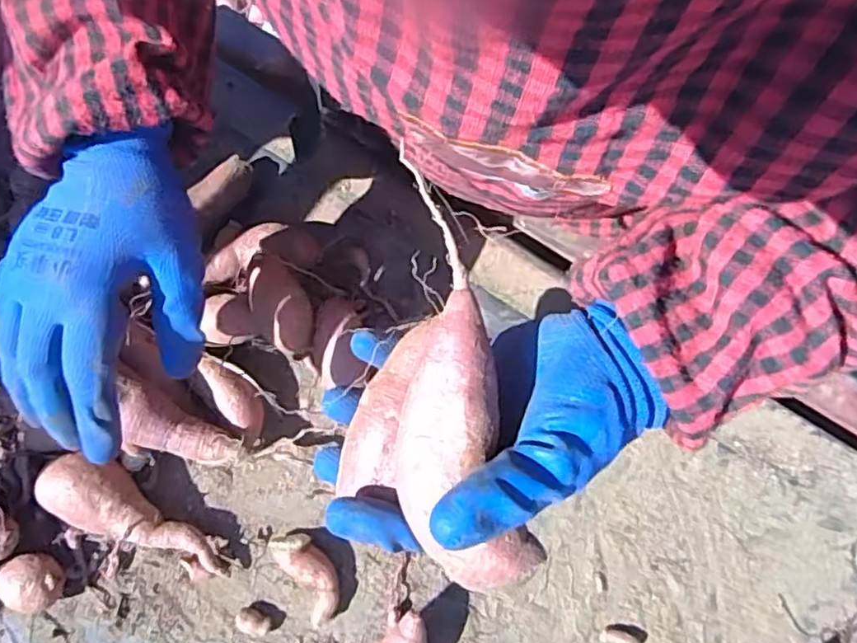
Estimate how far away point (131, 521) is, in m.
0.409
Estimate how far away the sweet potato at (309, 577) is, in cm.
41.9
